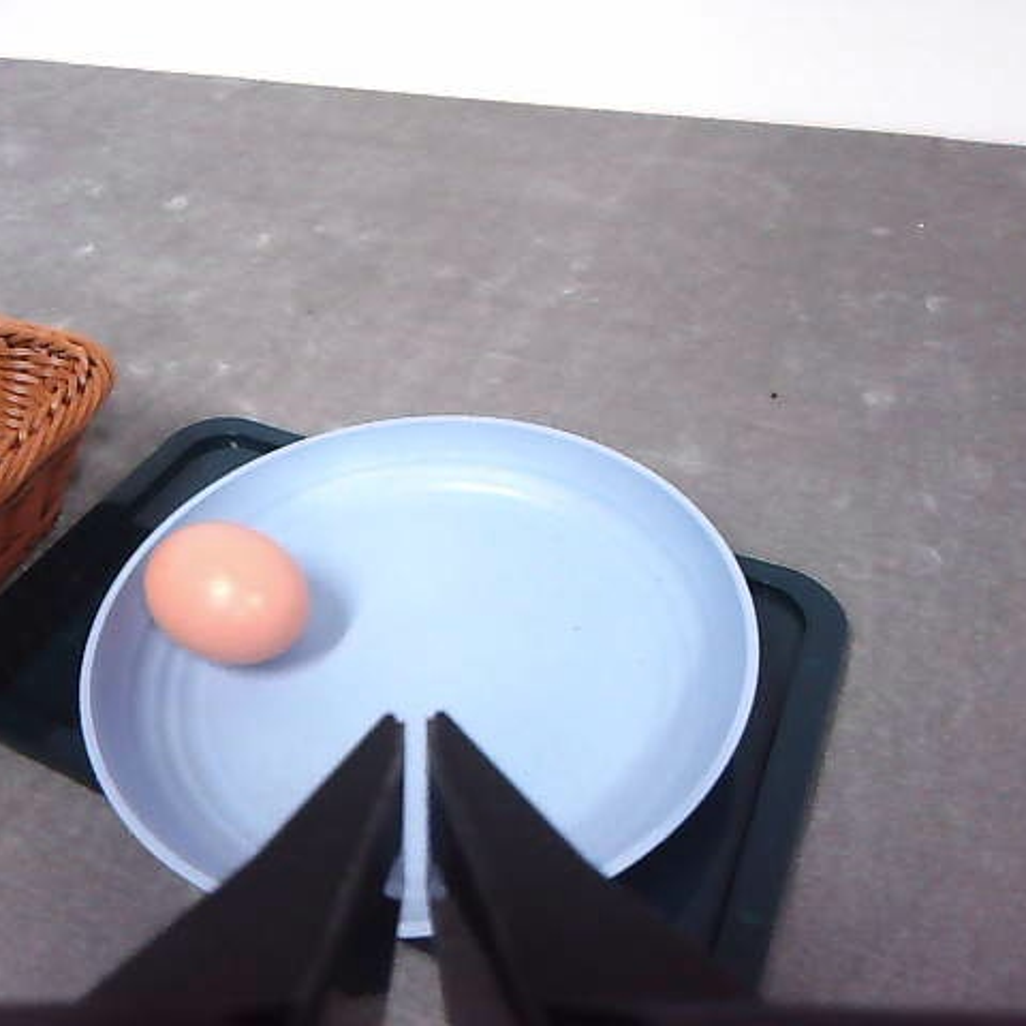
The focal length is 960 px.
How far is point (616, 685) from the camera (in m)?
0.294
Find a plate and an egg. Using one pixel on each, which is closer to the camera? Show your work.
Plate: at (514, 578), depth ≈ 32.9 cm
Egg: at (225, 588), depth ≈ 29.1 cm
Depths: 29.1 < 32.9
Closer to the camera: egg
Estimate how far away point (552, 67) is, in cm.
63.4
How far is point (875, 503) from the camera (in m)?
0.356
